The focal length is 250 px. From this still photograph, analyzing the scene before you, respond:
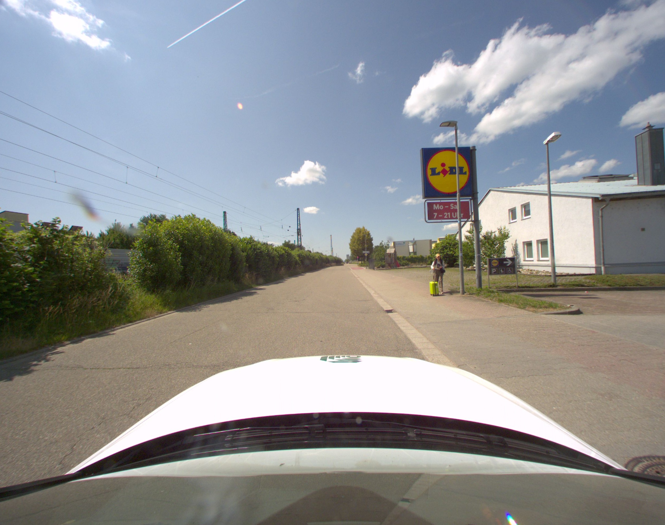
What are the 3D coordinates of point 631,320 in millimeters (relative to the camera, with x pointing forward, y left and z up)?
(5055, -5973, -1182)

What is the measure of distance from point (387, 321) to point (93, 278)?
8.07 m

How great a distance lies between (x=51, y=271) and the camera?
557 cm

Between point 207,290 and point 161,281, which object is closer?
point 161,281

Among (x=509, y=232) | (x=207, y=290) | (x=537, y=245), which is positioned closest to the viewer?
(x=207, y=290)

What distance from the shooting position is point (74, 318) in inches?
220

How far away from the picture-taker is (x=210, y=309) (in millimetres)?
8281

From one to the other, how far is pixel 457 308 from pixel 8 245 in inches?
403

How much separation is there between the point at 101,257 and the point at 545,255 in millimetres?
24835

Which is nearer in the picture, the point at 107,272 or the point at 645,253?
the point at 107,272

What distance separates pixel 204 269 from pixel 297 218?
42.0 metres

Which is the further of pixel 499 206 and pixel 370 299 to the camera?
pixel 499 206

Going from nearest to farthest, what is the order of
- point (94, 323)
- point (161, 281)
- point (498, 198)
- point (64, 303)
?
point (94, 323)
point (64, 303)
point (161, 281)
point (498, 198)

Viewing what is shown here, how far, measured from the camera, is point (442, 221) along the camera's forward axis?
9.83 metres

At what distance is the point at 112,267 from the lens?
7025 millimetres

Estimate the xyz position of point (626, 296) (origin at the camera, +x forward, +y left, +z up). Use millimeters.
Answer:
(8144, -9478, -1133)

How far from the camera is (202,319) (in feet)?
22.5

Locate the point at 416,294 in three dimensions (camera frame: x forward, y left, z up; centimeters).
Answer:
(1020, -324, -135)

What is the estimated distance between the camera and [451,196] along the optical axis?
984 centimetres

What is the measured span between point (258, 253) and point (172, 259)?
31.9 feet

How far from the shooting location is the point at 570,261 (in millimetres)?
14118

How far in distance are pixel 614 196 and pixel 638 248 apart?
3004 millimetres

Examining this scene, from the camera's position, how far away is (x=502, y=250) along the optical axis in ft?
61.2
